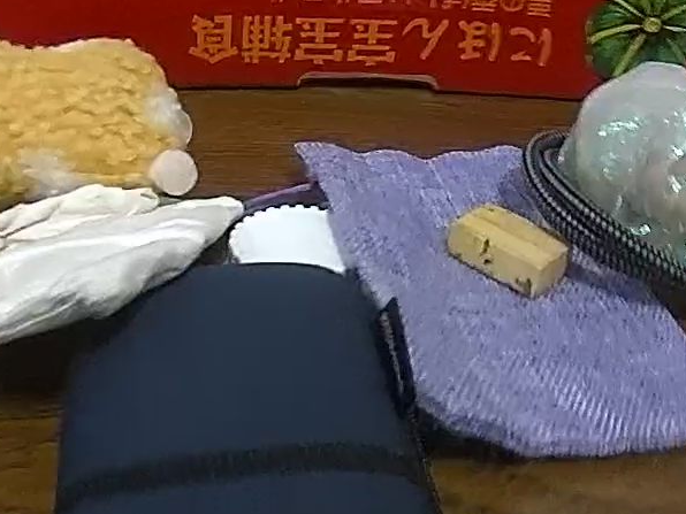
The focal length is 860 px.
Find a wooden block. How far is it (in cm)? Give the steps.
Position in the image: (505, 251)
Edges: (453, 218), (561, 278)
Size in the image = sqrt((561 - 453)^2 + (278 - 218)^2) = 124 px
Physical size ≈ 3.5 cm
Distance = focal length * physical size / size in the image = 860 * 3.5 / 124 = 24.3 cm
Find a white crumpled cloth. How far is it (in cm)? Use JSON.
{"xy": [59, 266], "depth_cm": 18.5}
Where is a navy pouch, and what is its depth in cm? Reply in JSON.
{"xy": [242, 440], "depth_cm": 15.1}
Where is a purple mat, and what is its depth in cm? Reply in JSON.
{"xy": [527, 325], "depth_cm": 21.8}
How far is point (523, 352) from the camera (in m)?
0.207
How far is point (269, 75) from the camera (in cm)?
34.9
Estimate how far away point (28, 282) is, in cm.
18.3
